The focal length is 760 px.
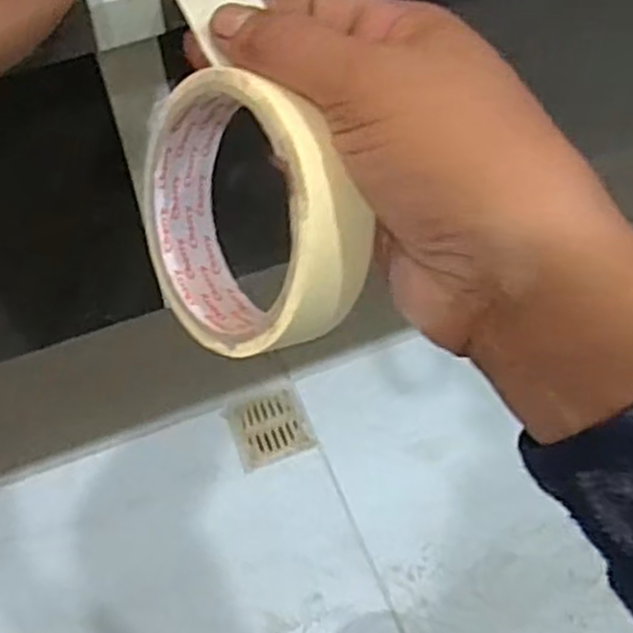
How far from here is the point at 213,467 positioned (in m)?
1.03

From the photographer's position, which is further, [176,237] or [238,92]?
[176,237]

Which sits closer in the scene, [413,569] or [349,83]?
[349,83]

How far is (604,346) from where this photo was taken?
18.5 centimetres

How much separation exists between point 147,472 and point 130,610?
17.1 centimetres

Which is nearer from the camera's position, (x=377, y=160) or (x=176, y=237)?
(x=377, y=160)

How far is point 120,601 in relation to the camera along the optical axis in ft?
3.07

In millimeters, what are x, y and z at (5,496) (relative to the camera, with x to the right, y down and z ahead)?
(-418, 240, 1024)

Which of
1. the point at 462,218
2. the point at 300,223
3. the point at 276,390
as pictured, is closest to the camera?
the point at 462,218

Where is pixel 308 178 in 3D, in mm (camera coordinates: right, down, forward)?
(-2, -37, 200)

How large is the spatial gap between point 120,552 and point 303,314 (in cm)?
83.7

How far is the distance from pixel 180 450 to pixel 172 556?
0.451 ft

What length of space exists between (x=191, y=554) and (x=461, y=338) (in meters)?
0.84

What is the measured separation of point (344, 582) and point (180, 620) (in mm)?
196

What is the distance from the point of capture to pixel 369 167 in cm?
19.2

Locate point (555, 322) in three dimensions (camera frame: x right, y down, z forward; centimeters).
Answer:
(5.7, 0.1, 18.8)

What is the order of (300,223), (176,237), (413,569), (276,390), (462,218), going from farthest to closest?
(276,390)
(413,569)
(176,237)
(300,223)
(462,218)

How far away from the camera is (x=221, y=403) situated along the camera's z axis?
3.542ft

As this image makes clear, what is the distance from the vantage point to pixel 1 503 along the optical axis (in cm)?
101.6

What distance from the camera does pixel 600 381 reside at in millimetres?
190

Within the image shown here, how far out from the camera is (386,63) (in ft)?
0.61

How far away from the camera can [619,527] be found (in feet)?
0.67

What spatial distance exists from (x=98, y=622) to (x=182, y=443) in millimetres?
237
